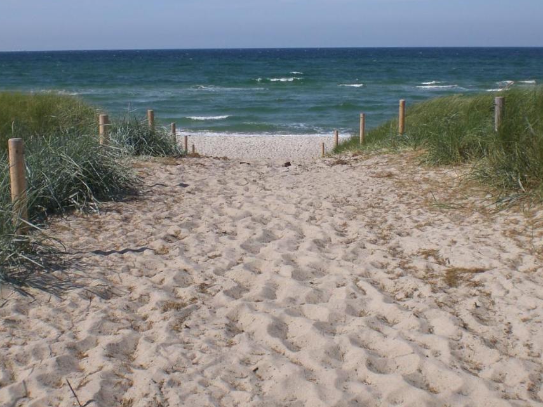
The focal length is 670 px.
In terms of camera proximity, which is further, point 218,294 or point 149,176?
point 149,176

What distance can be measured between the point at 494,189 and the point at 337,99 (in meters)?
26.8

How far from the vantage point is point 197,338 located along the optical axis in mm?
4168

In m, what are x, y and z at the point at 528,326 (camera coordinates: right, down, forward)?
(1.62, 0.78, 4.27)

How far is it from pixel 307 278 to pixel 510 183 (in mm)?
2853

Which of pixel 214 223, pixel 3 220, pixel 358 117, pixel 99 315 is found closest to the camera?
pixel 99 315

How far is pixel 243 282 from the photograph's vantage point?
5104mm

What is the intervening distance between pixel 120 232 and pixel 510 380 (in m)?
3.76

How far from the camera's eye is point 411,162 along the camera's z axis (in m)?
9.60

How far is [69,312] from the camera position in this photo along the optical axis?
439 cm

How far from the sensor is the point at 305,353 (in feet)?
12.9

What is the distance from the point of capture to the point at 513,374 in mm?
3717

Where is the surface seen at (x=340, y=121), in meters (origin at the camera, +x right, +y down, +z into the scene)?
(2.74, -3.24, 26.31)

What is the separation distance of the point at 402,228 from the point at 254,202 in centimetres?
182

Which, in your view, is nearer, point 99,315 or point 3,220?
point 99,315

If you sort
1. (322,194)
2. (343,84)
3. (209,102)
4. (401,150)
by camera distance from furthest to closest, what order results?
(343,84)
(209,102)
(401,150)
(322,194)

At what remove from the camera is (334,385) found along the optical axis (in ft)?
11.8

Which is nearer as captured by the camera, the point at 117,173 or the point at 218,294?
the point at 218,294

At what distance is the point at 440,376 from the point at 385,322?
74cm

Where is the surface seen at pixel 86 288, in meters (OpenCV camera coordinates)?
(-1.31, 0.60, 4.78)

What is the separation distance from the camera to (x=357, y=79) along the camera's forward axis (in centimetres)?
4653

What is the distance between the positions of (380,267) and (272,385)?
201 cm

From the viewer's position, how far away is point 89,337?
4076mm
